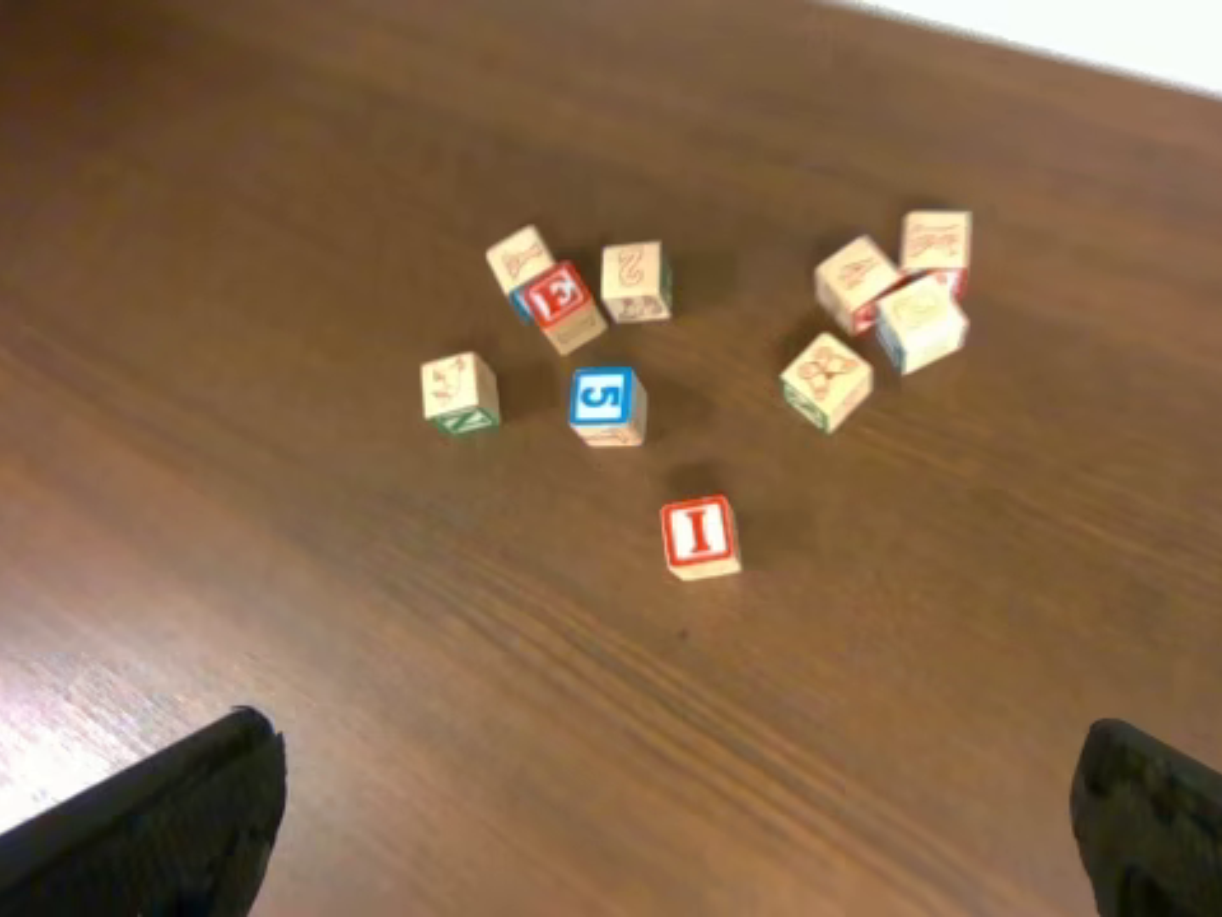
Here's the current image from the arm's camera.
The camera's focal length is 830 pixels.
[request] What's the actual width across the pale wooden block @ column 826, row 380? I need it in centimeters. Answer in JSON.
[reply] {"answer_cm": 3.7}
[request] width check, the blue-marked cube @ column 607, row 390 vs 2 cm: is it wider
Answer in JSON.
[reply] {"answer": true}
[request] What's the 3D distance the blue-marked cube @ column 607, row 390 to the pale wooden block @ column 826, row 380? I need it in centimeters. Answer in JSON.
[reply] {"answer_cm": 10.4}
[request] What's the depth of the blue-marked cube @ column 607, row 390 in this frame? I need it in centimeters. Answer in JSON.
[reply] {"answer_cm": 40.1}
